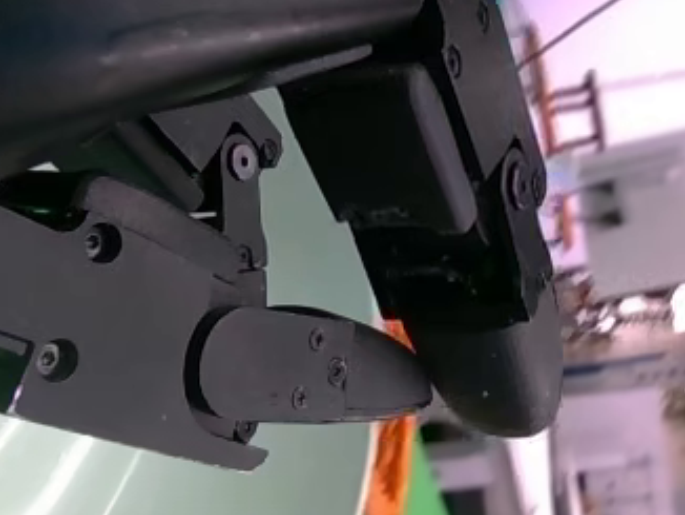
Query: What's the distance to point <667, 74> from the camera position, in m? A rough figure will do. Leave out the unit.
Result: 1.9
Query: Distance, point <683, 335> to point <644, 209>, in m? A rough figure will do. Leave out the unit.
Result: 4.1
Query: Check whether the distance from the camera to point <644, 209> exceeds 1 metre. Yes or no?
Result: yes
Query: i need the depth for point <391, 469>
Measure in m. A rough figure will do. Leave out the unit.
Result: 0.4
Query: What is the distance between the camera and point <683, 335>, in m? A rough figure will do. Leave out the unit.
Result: 5.2
